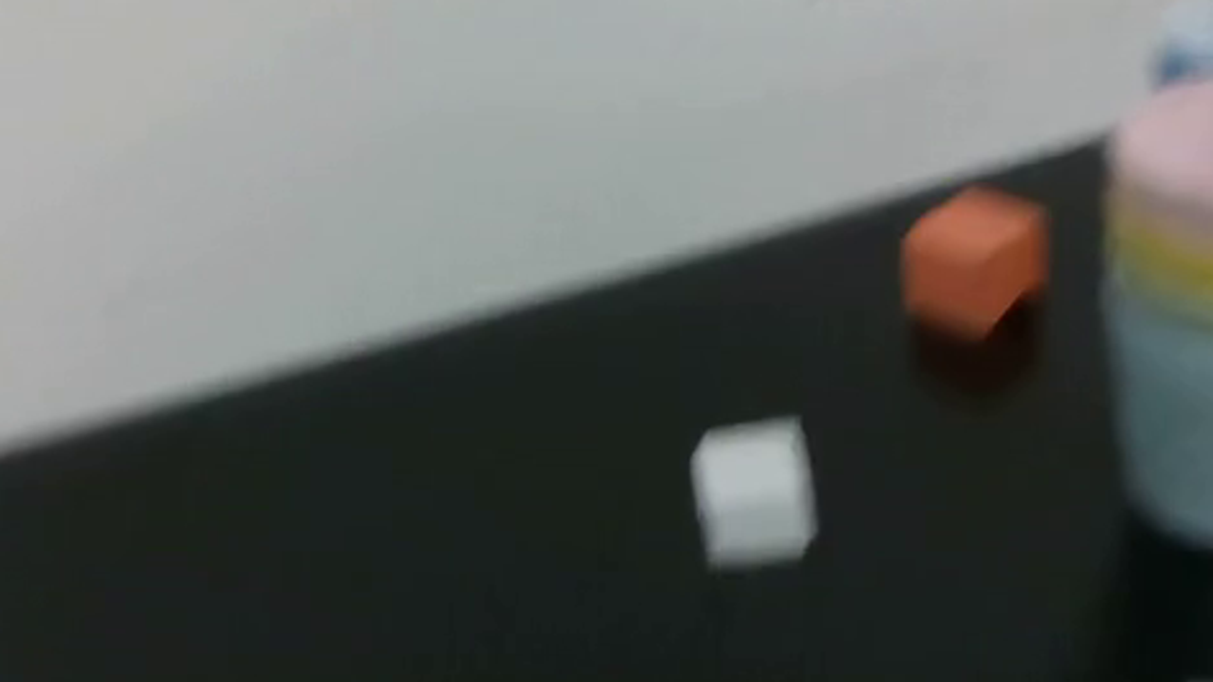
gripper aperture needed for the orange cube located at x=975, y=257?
5.8 cm
